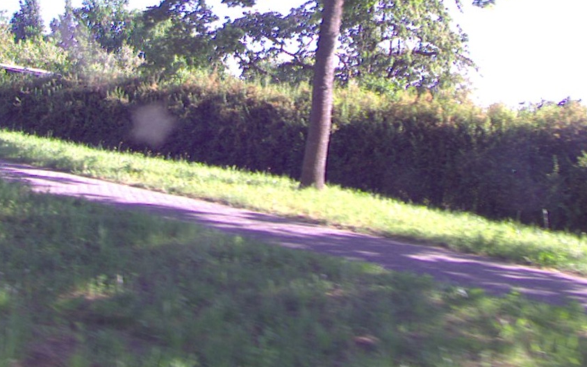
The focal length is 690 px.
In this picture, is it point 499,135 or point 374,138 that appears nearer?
point 499,135

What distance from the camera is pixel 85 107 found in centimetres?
2045

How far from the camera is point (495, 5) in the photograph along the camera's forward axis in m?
13.3

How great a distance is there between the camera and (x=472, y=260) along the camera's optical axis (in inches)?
326

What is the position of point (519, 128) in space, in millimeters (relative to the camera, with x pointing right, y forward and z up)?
(4608, 14510, 1104)

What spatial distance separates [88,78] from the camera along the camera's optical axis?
887 inches

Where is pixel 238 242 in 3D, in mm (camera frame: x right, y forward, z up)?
(-553, 6789, -551)

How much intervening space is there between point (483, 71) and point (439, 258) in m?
17.3

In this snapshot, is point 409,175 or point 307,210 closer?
point 307,210

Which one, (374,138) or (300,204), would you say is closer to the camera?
(300,204)

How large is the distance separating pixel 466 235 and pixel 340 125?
734 centimetres

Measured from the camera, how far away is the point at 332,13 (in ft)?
39.4

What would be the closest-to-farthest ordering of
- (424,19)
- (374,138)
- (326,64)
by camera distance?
(326,64)
(374,138)
(424,19)

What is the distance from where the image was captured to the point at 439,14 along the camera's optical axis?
25558 millimetres

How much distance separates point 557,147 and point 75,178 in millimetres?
9425

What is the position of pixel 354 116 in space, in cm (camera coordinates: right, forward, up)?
(145, 1671, 157)

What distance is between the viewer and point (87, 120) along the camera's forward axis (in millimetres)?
20028

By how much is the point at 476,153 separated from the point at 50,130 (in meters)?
13.1

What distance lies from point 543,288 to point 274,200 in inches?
171

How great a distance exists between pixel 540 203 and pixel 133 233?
9.44 meters

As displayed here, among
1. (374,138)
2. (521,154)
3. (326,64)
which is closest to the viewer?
(326,64)

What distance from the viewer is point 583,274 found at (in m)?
8.20

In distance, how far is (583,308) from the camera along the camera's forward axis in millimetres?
6607
